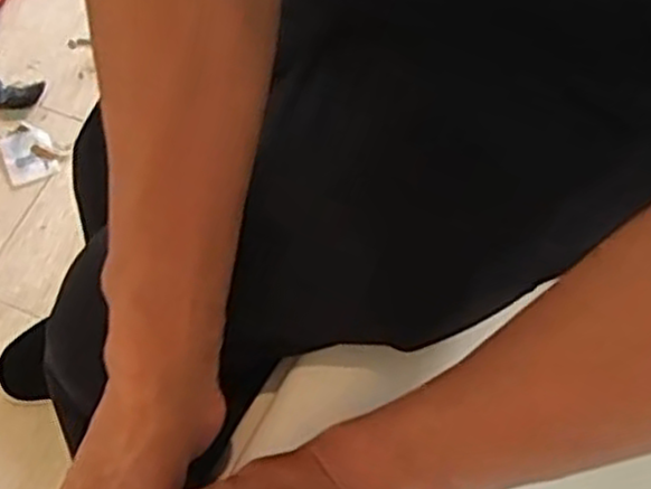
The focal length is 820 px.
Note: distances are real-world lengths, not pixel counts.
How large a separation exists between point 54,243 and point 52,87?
0.27m

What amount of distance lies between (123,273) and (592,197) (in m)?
0.20

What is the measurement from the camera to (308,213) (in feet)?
1.27

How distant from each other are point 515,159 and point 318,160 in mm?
86

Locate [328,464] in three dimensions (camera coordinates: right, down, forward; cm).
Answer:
(0.1, 8.5, 31.4)

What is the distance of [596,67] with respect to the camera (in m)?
0.36

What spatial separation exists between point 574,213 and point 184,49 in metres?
0.18

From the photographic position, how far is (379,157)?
385 millimetres

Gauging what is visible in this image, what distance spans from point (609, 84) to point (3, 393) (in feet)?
2.56

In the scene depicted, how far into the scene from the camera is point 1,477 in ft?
2.87

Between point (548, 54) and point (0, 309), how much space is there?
821 millimetres

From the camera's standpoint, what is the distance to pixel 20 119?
45.11 inches

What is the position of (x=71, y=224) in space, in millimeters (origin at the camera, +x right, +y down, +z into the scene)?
(-339, -27, 1064)

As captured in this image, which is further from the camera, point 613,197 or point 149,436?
point 613,197

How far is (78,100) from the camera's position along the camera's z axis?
1.18 meters

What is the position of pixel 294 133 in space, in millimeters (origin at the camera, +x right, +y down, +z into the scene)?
(-16, -51, 392)

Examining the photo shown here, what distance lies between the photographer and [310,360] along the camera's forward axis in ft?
1.29

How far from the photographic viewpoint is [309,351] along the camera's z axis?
39.7 cm

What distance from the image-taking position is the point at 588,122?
36.3 cm
